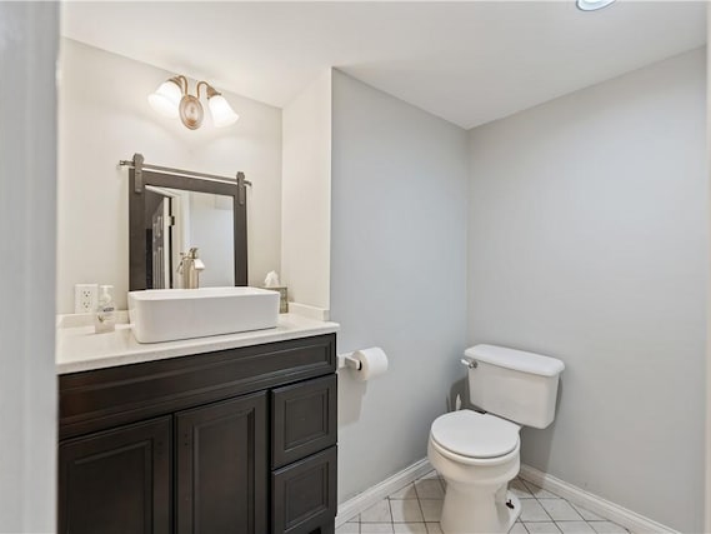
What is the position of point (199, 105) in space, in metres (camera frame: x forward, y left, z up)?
(1.61, 0.74, 0.76)

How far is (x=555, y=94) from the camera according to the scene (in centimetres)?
183

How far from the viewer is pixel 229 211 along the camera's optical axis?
1.75m

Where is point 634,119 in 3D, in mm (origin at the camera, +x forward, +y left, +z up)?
(1612, -1315, 696)

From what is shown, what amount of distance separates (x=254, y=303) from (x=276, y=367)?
0.27 meters

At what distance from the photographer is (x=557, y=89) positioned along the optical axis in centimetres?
179

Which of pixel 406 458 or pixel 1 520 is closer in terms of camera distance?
pixel 1 520

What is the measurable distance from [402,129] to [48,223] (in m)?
1.86

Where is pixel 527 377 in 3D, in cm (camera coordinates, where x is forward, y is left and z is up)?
(179, -90, -58)

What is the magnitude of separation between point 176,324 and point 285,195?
3.21 feet

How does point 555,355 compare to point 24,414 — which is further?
point 555,355

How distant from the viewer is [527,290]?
2006 millimetres

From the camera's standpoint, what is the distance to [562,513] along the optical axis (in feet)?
5.67

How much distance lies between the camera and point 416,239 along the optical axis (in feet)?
6.59

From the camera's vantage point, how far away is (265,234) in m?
1.89

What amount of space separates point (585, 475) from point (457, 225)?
1537 millimetres

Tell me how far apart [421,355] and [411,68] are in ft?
5.04

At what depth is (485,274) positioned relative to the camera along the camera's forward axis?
2221 millimetres

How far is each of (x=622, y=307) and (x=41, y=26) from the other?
83.2 inches

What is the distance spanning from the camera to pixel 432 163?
209cm

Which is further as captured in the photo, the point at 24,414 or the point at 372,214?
the point at 372,214

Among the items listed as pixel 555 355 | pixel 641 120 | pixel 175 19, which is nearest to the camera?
pixel 175 19

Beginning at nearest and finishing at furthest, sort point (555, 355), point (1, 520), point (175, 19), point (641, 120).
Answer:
point (1, 520) < point (175, 19) < point (641, 120) < point (555, 355)
